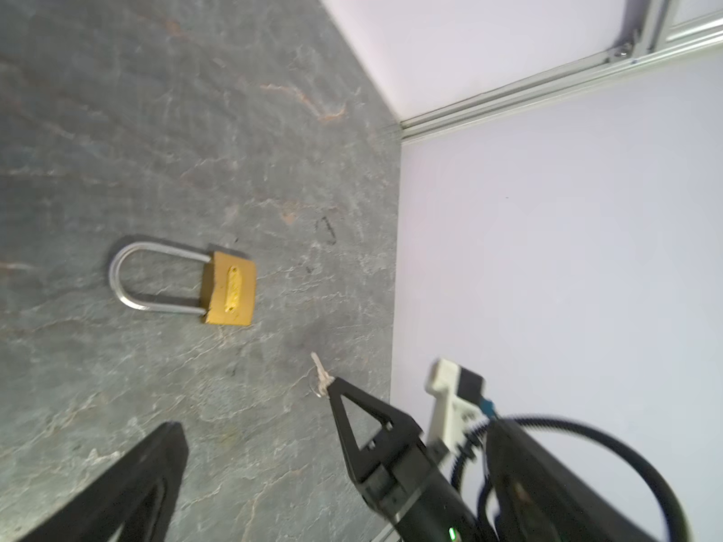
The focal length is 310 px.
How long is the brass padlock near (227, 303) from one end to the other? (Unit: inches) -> The physical length of the brass padlock near (227, 303) comes to roughly 4.4 in.
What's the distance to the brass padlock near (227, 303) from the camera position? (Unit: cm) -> The distance from the camera to the brass padlock near (227, 303) is 25.8 cm.
